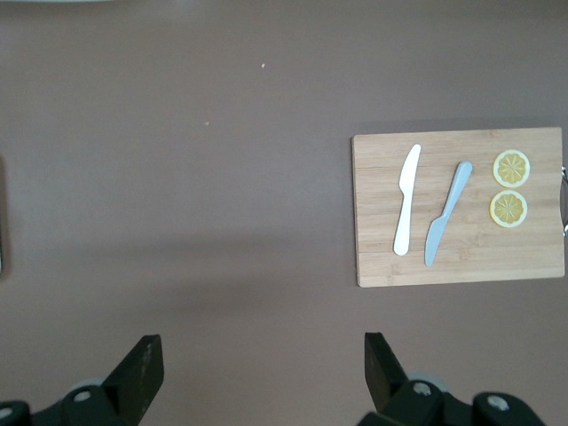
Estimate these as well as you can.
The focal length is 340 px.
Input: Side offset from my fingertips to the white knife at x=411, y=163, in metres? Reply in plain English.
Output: The TCP must translate sideways to align with the white knife at x=411, y=163, by 0.208 metres to the right.
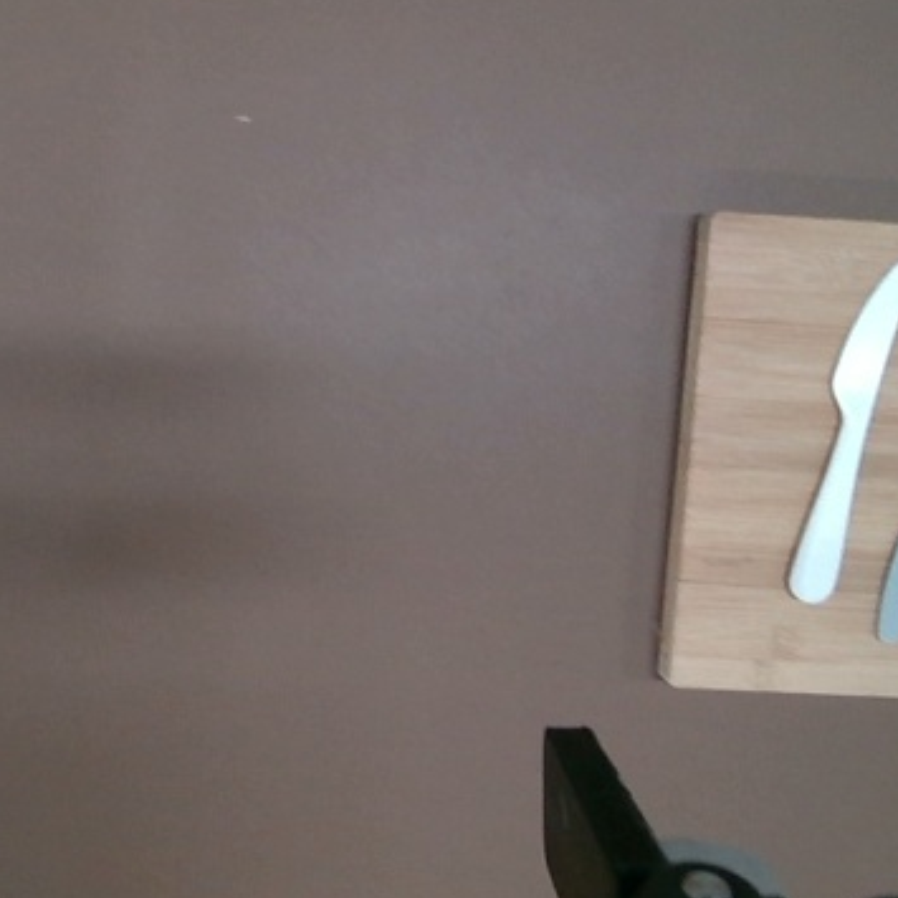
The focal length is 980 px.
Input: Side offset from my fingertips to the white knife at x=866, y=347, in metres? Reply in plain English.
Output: The TCP must translate sideways to align with the white knife at x=866, y=347, by 0.281 metres to the right.
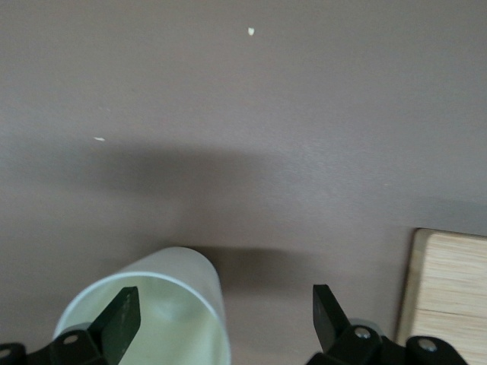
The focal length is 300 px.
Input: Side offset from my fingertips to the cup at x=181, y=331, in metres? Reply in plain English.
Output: The TCP must translate sideways to align with the cup at x=181, y=331, by 0.033 metres to the left.
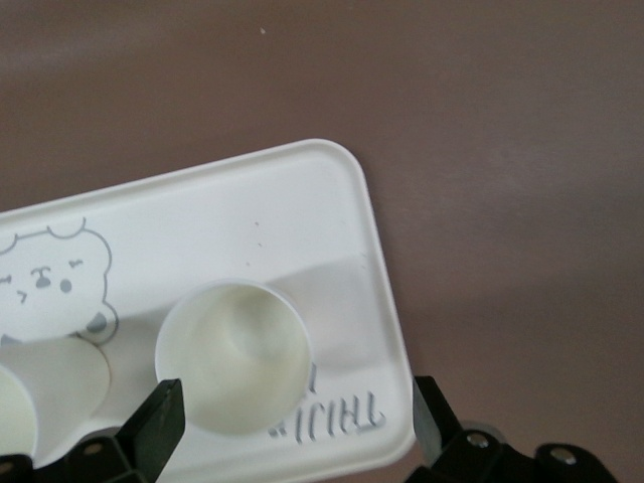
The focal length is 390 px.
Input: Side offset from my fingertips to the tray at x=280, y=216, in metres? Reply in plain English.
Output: The TCP must translate sideways to align with the tray at x=280, y=216, by 0.019 metres to the left.
